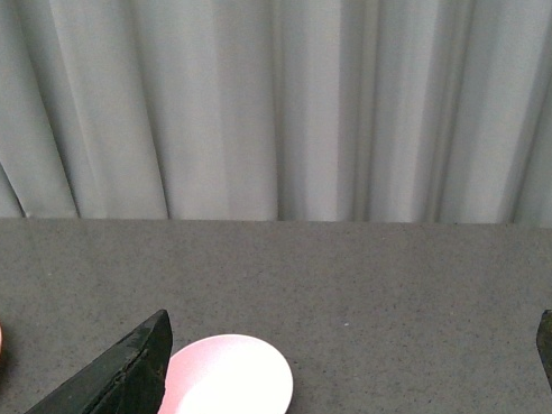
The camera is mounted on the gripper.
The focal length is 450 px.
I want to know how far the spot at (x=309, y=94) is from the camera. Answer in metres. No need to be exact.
~0.63 metres
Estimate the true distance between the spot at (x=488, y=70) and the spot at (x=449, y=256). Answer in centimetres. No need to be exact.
~27 centimetres
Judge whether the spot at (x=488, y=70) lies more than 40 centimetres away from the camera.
yes
